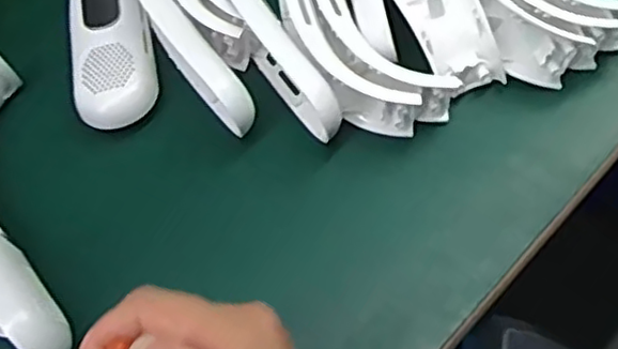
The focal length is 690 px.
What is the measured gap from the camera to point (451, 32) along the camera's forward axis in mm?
420

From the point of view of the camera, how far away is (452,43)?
42.1 cm

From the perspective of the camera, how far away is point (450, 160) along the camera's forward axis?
42.1 centimetres

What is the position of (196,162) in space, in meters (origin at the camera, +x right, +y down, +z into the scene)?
(-0.069, -0.008, 0.432)

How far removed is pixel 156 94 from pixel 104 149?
0.152 feet

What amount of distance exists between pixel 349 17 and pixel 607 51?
0.17 m

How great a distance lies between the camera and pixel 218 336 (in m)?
0.25

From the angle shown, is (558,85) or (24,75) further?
(24,75)

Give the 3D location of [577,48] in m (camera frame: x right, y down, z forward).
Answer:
(0.167, -0.078, 0.415)

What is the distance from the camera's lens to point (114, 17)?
46.5cm

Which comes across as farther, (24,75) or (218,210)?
(24,75)

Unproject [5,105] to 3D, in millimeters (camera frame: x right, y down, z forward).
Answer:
(-196, -46, 459)

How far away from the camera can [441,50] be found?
0.42m

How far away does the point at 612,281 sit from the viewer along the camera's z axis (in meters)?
1.02

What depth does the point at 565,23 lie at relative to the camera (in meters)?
0.41

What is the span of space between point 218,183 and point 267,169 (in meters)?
0.03

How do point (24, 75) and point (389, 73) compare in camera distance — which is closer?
point (389, 73)

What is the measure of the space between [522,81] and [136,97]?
243 millimetres

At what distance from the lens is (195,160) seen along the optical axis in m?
0.43

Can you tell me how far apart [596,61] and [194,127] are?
261mm
